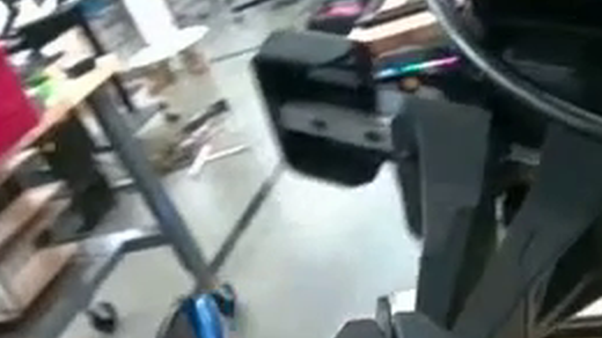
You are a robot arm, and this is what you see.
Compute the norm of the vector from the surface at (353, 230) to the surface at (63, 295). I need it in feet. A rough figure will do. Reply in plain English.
~4 feet

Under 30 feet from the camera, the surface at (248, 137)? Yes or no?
yes

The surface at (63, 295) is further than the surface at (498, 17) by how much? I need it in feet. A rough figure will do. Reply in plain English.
Roughly 7 feet.

